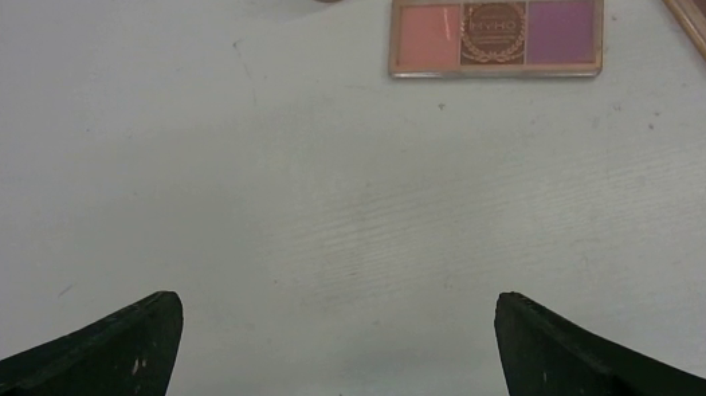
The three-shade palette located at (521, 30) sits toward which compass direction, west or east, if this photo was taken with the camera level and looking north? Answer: East
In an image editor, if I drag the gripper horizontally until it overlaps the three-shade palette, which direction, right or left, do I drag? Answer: Right
